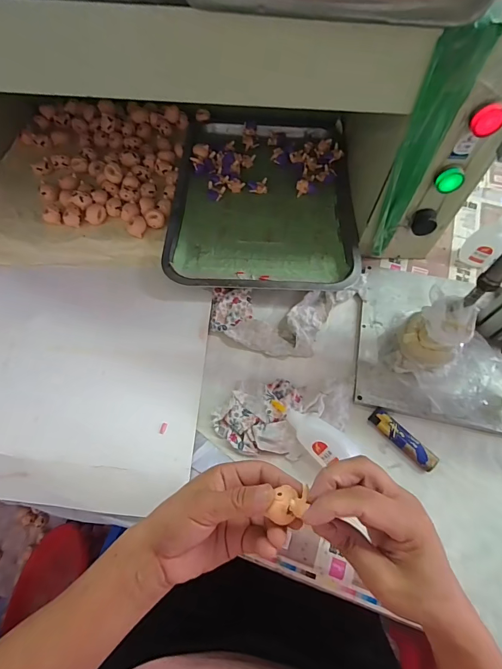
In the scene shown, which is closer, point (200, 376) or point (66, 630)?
point (66, 630)

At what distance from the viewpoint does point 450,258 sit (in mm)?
519

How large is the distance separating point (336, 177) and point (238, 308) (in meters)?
0.278

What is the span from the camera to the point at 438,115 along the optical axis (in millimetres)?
329

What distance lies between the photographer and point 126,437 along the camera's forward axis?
0.393m

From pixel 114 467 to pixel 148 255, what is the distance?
0.925 feet

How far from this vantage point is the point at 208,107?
0.603m

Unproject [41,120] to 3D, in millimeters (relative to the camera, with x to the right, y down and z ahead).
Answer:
(-350, -358, 582)

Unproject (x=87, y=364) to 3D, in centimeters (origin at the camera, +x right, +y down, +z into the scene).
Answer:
(-20.0, 3.7, 43.3)

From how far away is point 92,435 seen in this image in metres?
0.392

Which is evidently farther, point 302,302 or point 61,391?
point 302,302

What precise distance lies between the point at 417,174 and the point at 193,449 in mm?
388

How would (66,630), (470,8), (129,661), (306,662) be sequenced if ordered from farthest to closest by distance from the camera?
(306,662), (129,661), (66,630), (470,8)

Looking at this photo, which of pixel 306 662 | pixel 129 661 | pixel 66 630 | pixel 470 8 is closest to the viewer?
pixel 470 8

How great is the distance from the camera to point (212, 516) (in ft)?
0.899

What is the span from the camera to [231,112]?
608mm

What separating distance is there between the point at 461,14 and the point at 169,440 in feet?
1.444

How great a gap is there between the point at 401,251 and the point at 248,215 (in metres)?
0.229

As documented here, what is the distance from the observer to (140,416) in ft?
1.330

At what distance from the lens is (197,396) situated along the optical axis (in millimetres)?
419

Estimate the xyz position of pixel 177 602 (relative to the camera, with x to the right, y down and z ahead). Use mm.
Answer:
(-83, 301, 402)

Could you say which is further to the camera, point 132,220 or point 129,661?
point 132,220

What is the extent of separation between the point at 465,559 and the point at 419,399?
0.157 metres
